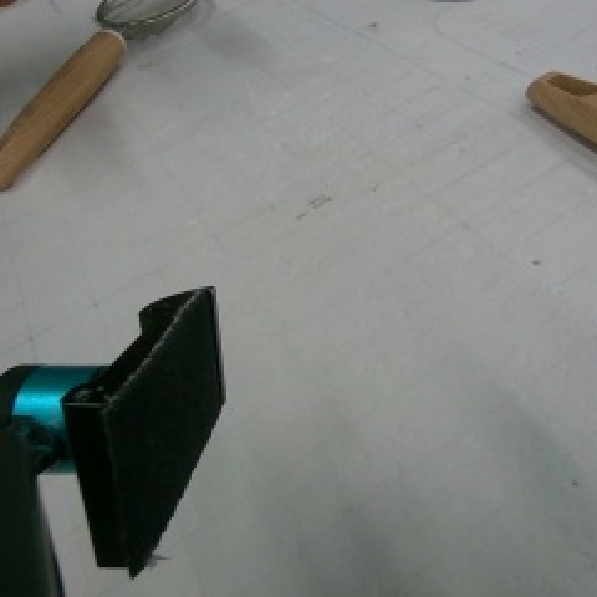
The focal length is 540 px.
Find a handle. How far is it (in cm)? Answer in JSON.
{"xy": [73, 83], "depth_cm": 28.4}
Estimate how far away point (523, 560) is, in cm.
11.5
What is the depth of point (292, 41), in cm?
30.0
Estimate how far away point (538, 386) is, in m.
0.141
